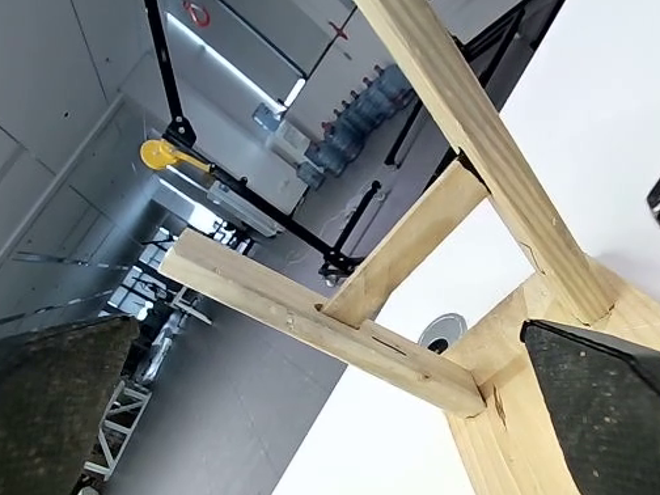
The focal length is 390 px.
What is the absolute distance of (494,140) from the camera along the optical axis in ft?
0.569

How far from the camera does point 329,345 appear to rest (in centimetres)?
21.3

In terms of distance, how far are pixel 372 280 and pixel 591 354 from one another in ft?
0.482

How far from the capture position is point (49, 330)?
0.070 m

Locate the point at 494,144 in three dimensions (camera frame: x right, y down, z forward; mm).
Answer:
(70, -43, 174)

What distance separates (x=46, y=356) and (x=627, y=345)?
9.8 centimetres

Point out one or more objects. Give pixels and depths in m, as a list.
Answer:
- crossbar [313,325]: 0.208 m
- leg [470,125]: 0.170 m

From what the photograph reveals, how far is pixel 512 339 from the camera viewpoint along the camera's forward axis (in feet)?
0.832

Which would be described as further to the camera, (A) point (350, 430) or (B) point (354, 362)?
(A) point (350, 430)

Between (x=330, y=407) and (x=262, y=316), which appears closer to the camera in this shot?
(x=262, y=316)

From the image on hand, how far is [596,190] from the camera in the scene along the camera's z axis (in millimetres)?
281

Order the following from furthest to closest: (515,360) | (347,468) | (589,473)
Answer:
(347,468)
(515,360)
(589,473)

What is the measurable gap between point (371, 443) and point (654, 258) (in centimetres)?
22.9

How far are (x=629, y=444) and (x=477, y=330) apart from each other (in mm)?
231

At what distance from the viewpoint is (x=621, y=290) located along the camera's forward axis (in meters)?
0.213

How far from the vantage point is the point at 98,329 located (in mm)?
80

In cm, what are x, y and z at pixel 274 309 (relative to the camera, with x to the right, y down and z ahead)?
(-2.9, 3.2, 20.3)

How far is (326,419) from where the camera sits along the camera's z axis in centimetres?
37.5
